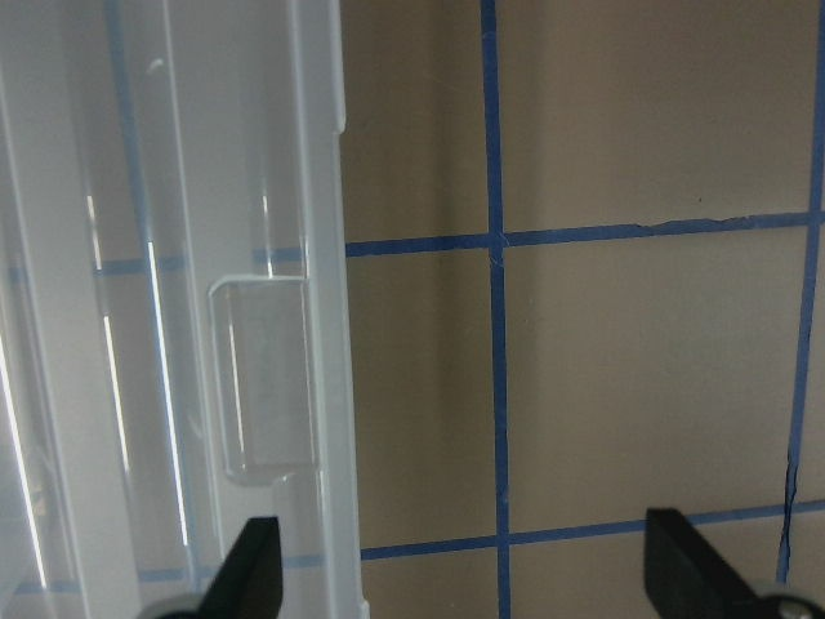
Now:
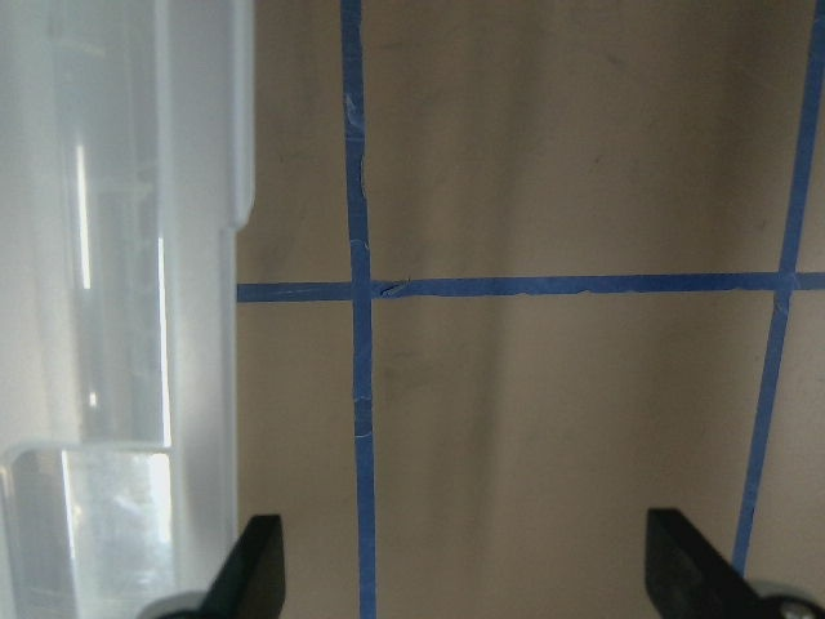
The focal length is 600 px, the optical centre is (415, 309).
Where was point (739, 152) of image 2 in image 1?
[439, 141]
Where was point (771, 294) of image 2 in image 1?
[487, 252]
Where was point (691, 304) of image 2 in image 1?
[422, 263]
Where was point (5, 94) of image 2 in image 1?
out of view
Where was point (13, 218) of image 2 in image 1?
out of view
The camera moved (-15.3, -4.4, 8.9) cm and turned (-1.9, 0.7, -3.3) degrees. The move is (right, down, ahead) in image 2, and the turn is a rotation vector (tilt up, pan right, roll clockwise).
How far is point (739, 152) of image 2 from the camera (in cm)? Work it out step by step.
Same point in image 1: (439, 141)
Lens distortion: small
With the camera's turn undone = (439, 141) rotated by (1.9, -0.7, 3.3) degrees = (442, 121)
Shift in x = 442 - 739 = -297 px
Pixels from centre = 442 - 415 = 27 px
Depth = (focal length × move right - pixels from centre × move ahead) / shift = (600 × (-15.3) - 27 × 8.9) / (-297) = (-9180 - 240.3) / (-297) = -9420.3 / (-297) = 31.7 cm
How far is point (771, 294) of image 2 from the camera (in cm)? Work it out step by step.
Same point in image 1: (487, 252)
Lens distortion: small
With the camera's turn undone = (487, 252) rotated by (1.9, -0.7, 3.3) degrees = (484, 236)
Shift in x = 484 - 771 = -287 px
Pixels from centre = 484 - 415 = 69 px
Depth = (focal length × move right - pixels from centre × move ahead) / shift = (600 × (-15.3) - 69 × 8.9) / (-287) = (-9180 - 614.1) / (-287) = -9794.1 / (-287) = 34.1 cm
